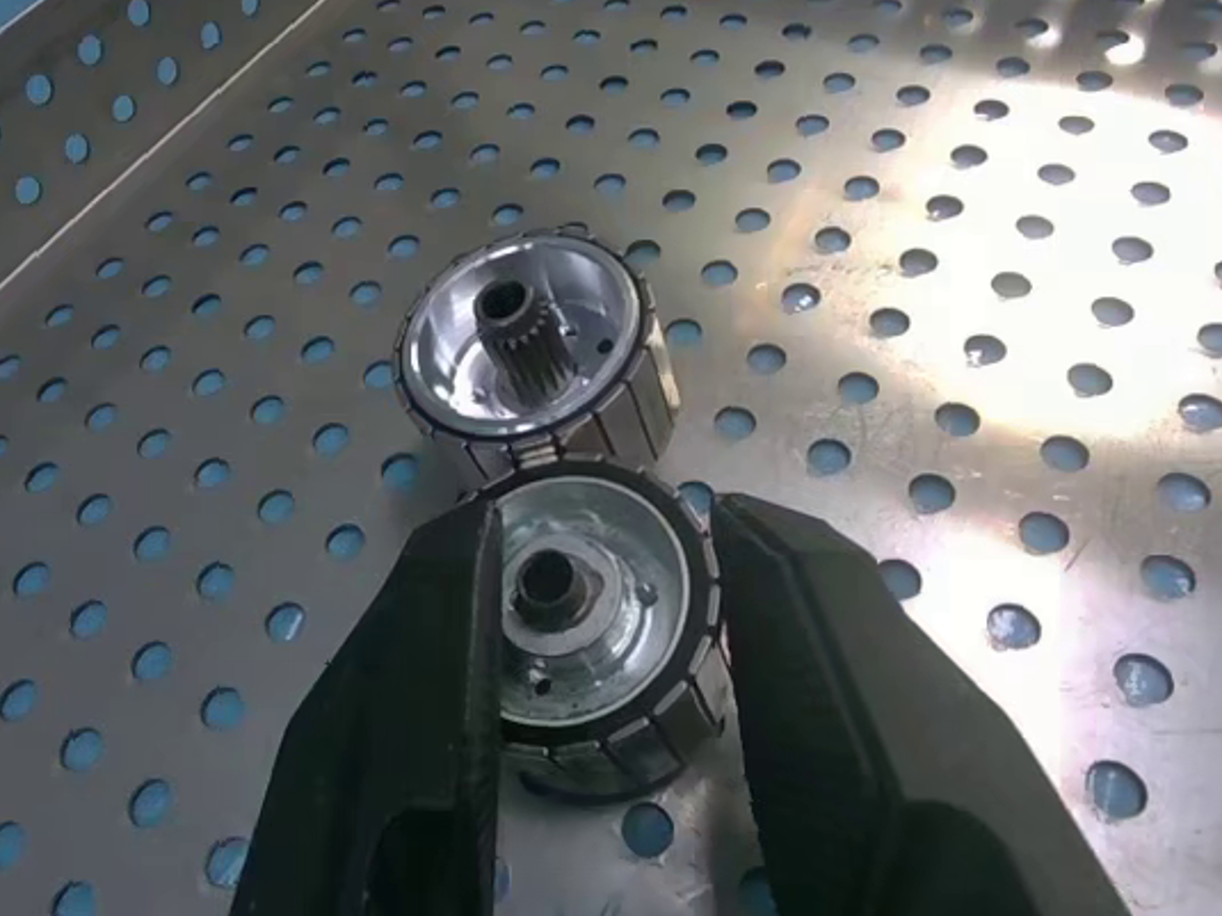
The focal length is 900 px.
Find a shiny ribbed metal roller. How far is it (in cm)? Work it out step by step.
Position in the image: (528, 352)
Edge pixels: (399, 373), (662, 338)
Apparent span = √((662 − 399)² + (373 − 338)²) = 265 px
True span ≈ 3.6 cm
Distance from the camera = focal length × true span / apparent span = 900 × 3.6 / 265 = 12.2 cm
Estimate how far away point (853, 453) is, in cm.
13.9
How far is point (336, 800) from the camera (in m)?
0.06
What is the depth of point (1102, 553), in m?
0.12
